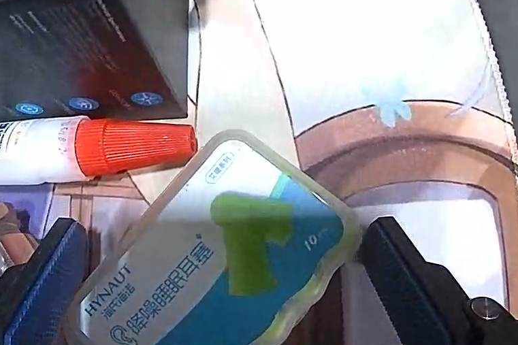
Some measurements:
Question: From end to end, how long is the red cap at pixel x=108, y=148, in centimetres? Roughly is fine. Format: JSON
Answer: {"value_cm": 4}

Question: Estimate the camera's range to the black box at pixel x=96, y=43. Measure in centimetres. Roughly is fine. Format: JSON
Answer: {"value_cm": 10}

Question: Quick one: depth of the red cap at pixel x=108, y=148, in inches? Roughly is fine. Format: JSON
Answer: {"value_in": 5}

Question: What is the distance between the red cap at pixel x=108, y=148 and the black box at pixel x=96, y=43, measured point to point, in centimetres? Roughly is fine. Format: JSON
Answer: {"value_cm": 4}

